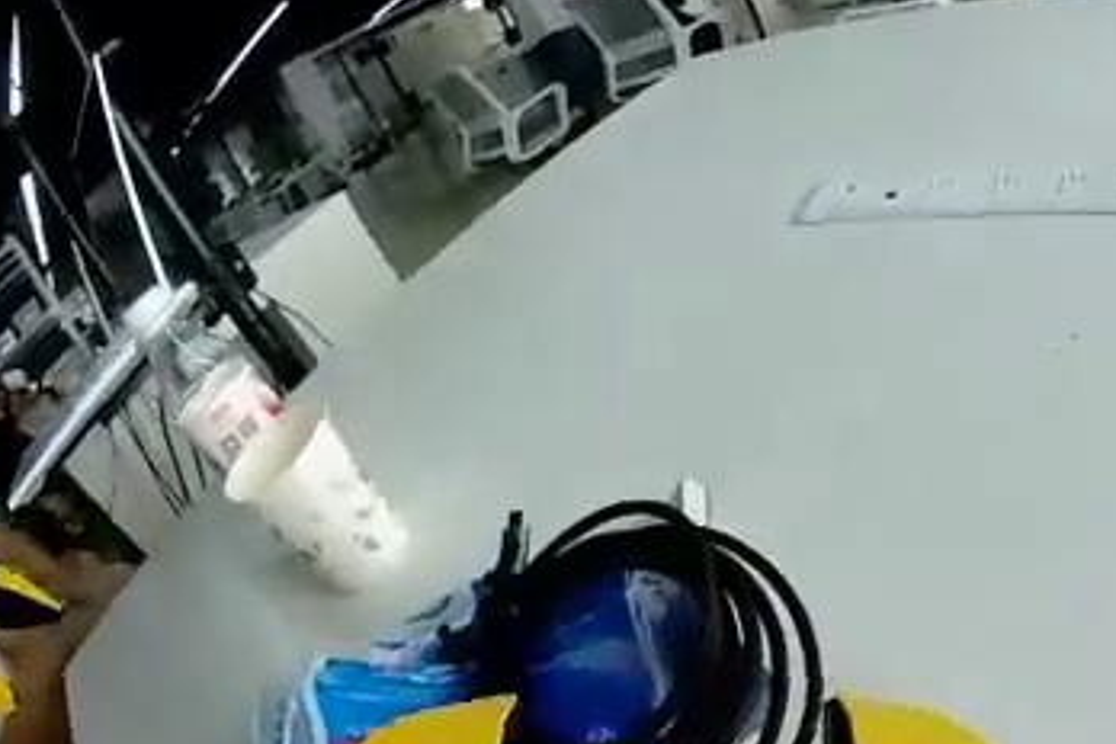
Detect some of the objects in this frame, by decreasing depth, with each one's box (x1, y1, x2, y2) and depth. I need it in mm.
- white office chair: [430, 67, 568, 173]; 2754 mm
- white paper cup: [176, 359, 285, 468]; 298 mm
- white paper cup: [224, 404, 407, 590]; 261 mm

